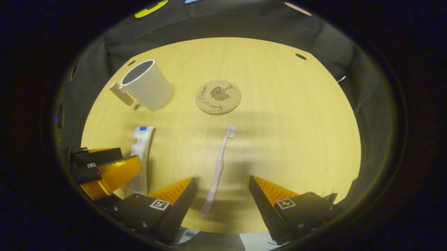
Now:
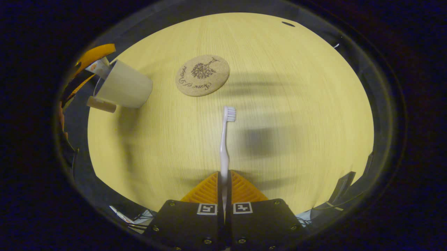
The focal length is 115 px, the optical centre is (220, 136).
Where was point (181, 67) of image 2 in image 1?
[202, 85]
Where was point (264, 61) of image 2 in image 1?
[270, 95]
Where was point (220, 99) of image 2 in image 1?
[228, 121]
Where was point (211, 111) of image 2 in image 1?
[219, 128]
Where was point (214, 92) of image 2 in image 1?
[225, 114]
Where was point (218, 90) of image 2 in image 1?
[229, 113]
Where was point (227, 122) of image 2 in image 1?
[228, 137]
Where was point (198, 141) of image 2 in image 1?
[203, 149]
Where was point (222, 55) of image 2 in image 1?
[238, 84]
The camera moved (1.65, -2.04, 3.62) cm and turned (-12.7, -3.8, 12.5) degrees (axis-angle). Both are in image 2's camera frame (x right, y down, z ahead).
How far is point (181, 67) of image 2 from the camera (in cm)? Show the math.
Same point in image 1: (202, 85)
Lens distortion: too large to triangulate
Estimated depth: about 17.2 cm
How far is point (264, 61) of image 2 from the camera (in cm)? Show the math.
Same point in image 1: (270, 95)
Lens distortion: too large to triangulate
Estimated depth: about 14.7 cm
